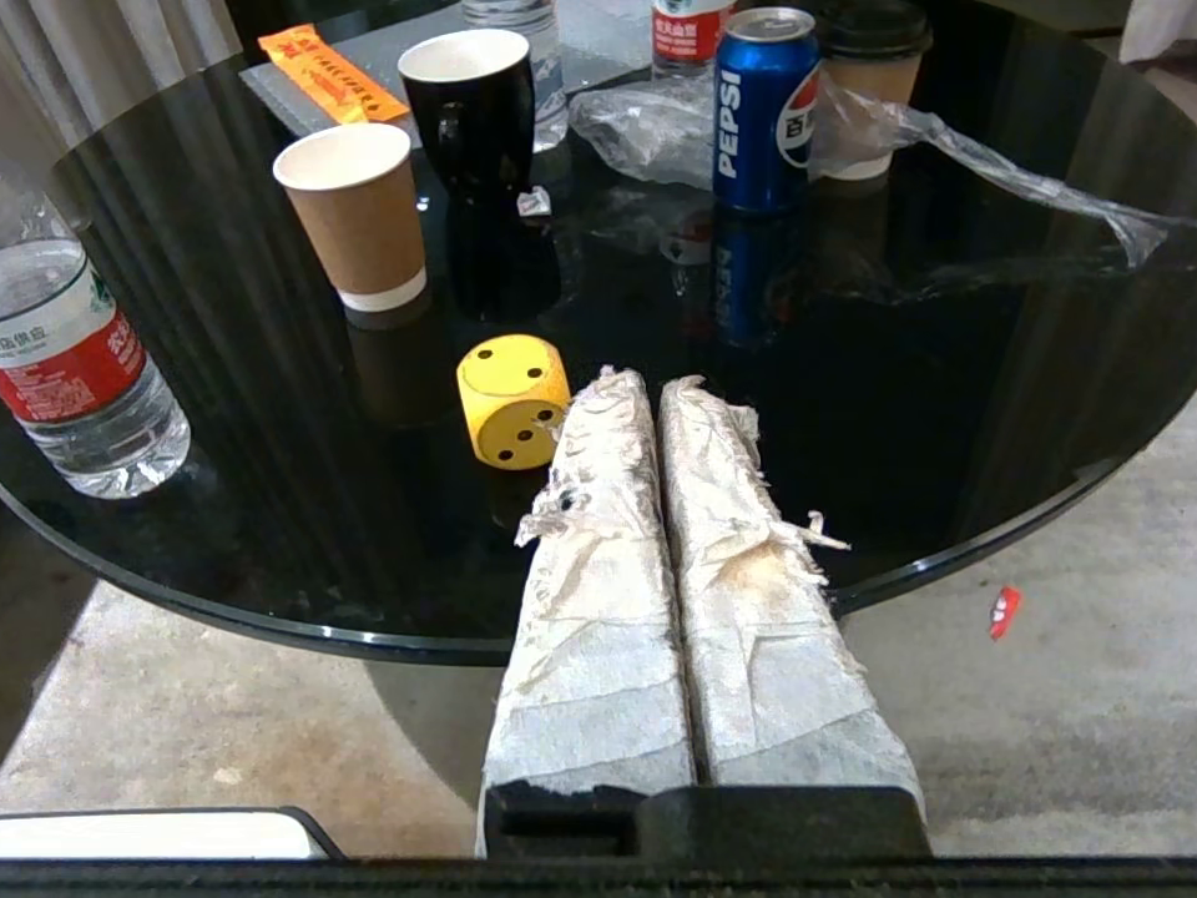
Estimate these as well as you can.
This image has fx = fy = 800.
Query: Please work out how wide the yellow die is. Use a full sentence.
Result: The yellow die is approximately 5.1 centimetres in width.
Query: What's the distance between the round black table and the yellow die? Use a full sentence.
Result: The straight-line distance between the round black table and the yellow die is 26.1 centimetres.
